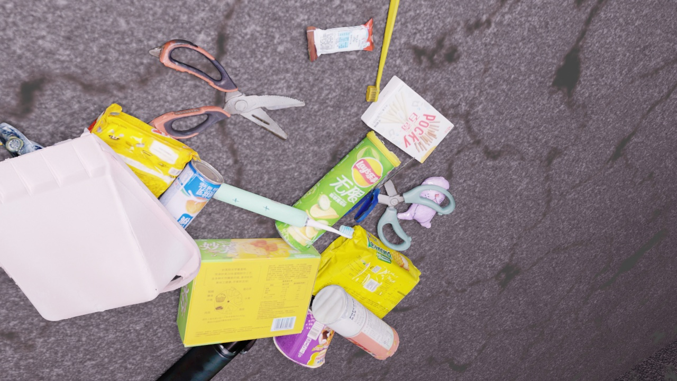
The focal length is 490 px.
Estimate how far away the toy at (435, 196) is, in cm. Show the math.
Edges: (443, 177), (420, 224)
Actual size across the view ≈ 9.9 cm
Apparent size = √((443 - 420)² + (224 - 177)²) = 52 px
Depth = focal length · actual size / apparent size = 490 · 9.9 / 52 = 93.3 cm
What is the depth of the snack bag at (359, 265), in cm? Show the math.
Edges: (323, 250), (399, 302)
Actual size across the view ≈ 17.9 cm
Apparent size = √((399 - 323)² + (302 - 250)²) = 92 px
Depth = focal length · actual size / apparent size = 490 · 17.9 / 92 = 95.3 cm
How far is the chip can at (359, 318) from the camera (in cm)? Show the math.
Edges: (316, 294), (393, 354)
Actual size across the view ≈ 18.2 cm
Apparent size = √((393 - 316)² + (354 - 294)²) = 98 px
Depth = focal length · actual size / apparent size = 490 · 18.2 / 98 = 91.0 cm
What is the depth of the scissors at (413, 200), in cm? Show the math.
Edges: (378, 202), (455, 202)
Actual size across the view ≈ 13.9 cm
Apparent size = 455 - 378 = 77 px
Depth = focal length · actual size / apparent size = 490 · 13.9 / 77 = 88.5 cm
